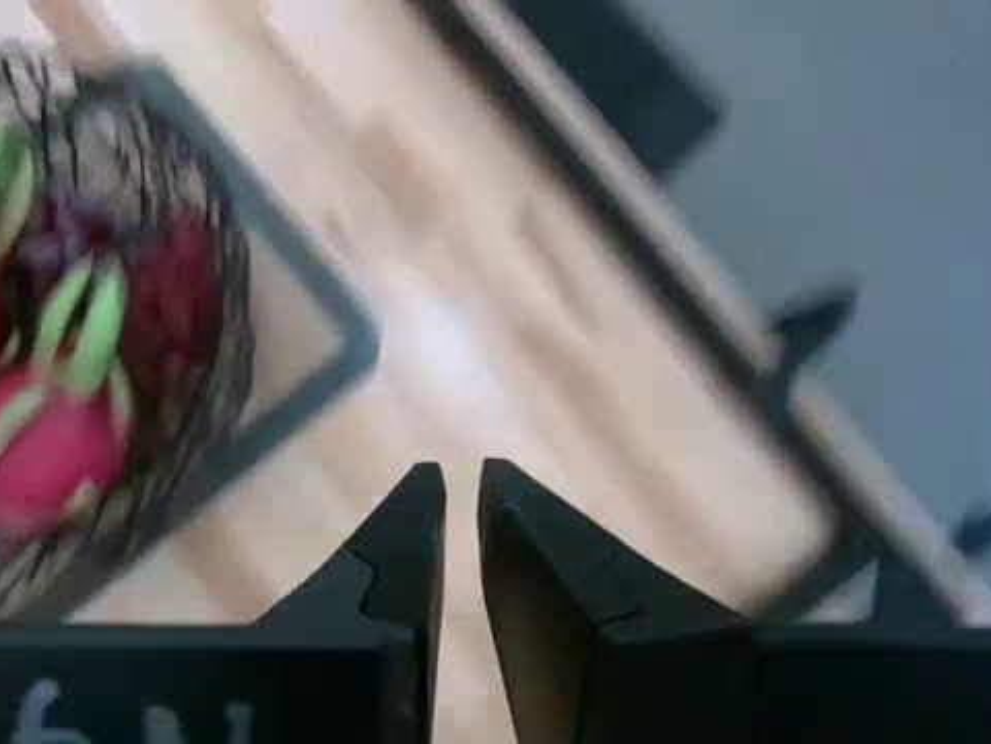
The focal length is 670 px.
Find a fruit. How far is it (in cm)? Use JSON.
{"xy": [46, 416], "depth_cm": 33.3}
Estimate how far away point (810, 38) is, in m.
1.418
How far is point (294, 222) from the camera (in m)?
0.472
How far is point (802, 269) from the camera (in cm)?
134.9
